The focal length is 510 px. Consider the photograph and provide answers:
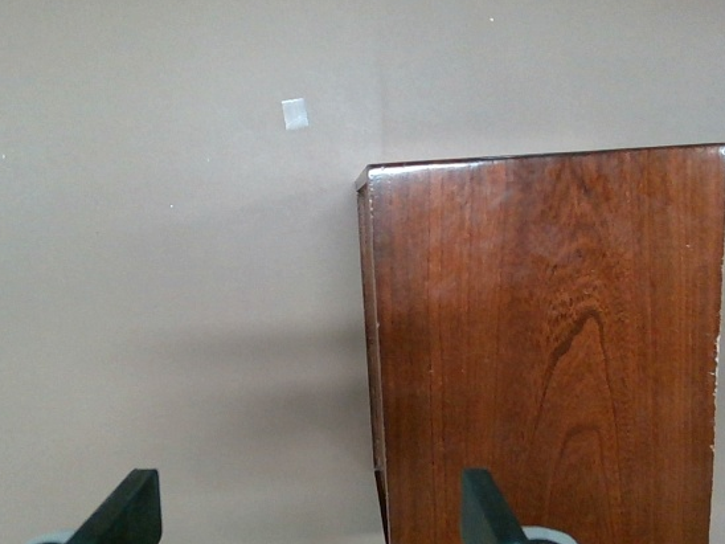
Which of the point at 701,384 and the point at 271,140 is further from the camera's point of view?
the point at 271,140

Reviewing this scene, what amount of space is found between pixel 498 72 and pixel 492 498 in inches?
20.47

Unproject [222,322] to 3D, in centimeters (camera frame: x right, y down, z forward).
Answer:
(-15.8, 5.7, 57.1)

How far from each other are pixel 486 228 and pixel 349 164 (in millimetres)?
235

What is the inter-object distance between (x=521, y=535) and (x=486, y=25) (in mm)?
551

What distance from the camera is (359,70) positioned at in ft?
1.805

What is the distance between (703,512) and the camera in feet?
1.324

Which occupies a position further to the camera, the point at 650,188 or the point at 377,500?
the point at 377,500

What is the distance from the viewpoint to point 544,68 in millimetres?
563

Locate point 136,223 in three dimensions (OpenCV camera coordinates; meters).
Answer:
(-0.247, -0.053, 0.552)

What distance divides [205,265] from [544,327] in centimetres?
36.1

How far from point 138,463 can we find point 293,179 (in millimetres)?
378

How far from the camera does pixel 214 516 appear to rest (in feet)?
1.956

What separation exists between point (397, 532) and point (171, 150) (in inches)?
17.13

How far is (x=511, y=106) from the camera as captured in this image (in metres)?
0.565

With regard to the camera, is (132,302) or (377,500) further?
(377,500)

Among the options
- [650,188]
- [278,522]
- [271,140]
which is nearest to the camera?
[650,188]

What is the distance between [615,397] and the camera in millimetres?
388

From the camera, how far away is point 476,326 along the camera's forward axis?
374 millimetres

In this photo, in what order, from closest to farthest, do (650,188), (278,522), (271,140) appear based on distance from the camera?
(650,188)
(271,140)
(278,522)

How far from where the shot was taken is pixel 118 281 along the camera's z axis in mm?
558

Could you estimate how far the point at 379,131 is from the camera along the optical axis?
0.559 metres

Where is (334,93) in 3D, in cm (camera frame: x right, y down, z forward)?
(-3.1, -18.9, 55.1)
